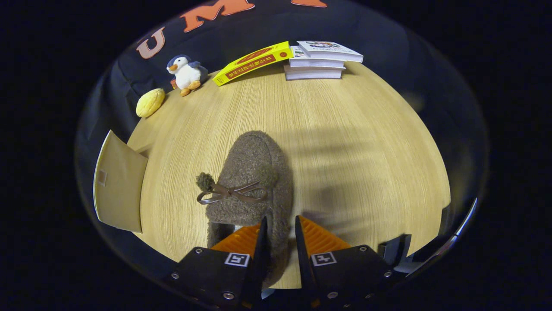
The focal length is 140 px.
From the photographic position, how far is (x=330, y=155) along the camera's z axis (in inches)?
7.76

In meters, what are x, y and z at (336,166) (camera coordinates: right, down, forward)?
(0.078, 0.008, 0.188)

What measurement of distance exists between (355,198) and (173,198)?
0.317 meters

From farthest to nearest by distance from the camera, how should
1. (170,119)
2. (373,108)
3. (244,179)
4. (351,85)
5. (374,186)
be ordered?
(170,119) > (351,85) > (373,108) > (374,186) > (244,179)

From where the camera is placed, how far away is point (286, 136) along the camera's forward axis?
0.225 metres

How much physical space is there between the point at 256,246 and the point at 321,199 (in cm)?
11.2

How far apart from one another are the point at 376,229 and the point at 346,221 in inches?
1.94

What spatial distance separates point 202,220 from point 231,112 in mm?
253

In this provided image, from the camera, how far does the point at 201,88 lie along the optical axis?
0.393m

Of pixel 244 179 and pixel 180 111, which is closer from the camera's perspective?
pixel 244 179

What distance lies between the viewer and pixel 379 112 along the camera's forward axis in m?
0.222

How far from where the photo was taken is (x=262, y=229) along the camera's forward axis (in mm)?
110

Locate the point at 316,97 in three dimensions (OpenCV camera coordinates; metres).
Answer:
(0.074, -0.151, 0.261)

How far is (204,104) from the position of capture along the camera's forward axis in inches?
12.91

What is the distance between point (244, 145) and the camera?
16.6 cm

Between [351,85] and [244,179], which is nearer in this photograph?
[244,179]

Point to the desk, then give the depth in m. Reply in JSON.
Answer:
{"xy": [344, 129], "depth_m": 0.214}

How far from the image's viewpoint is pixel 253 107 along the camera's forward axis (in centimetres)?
27.5
